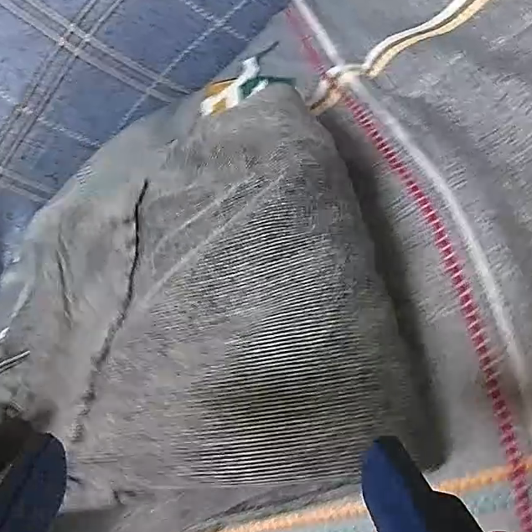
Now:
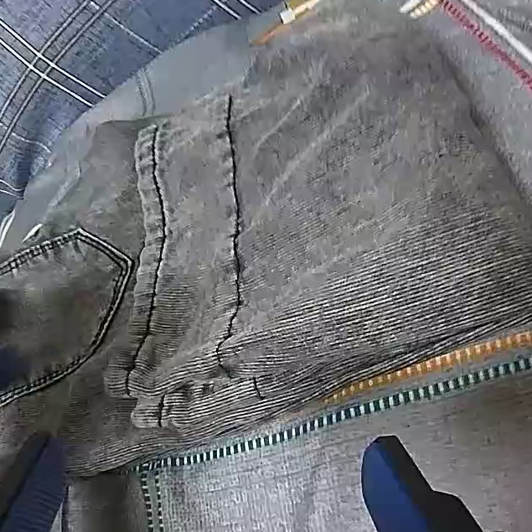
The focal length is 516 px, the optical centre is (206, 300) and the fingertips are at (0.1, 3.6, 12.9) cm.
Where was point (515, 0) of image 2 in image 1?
[417, 89]
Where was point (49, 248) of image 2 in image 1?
[6, 366]
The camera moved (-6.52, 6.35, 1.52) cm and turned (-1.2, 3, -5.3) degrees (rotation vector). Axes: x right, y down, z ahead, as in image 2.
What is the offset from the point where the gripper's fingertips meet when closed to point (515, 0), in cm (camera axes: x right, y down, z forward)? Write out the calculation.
Match in image 1: (417, 89)
Lens distortion: too large to triangulate
Estimated depth ~ 19.8 cm
Right of the camera ~ 16.1 cm
Down from the camera ~ -15.6 cm
From the fingertips = (right, down, depth) - fingertips = (16.1, -15.6, 19.8) - (0.1, 3.6, 12.9) = (16.0, -19.2, 6.9) cm
Would the fingertips close on that exact spot? no
